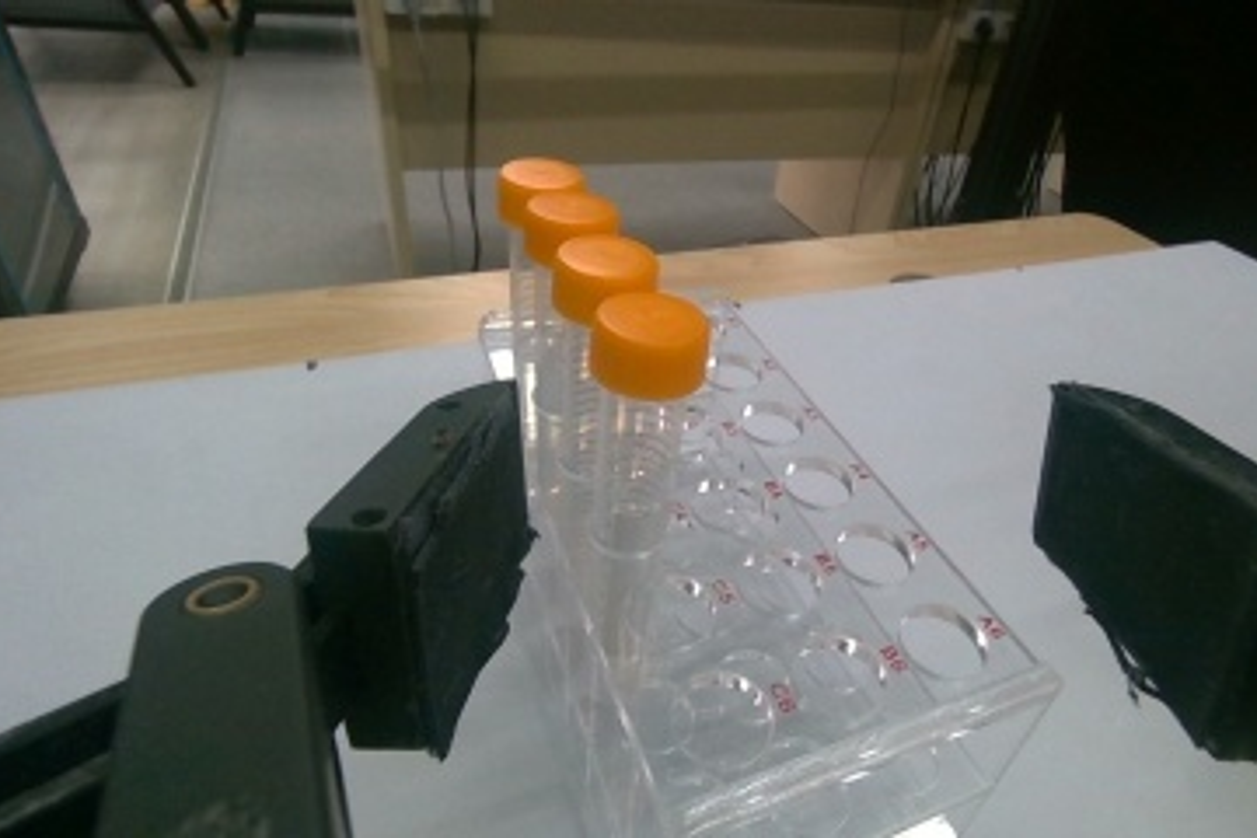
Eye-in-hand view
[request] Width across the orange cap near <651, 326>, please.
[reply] 0.020 m
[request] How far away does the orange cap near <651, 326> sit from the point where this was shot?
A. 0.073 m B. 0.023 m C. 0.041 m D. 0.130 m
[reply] D
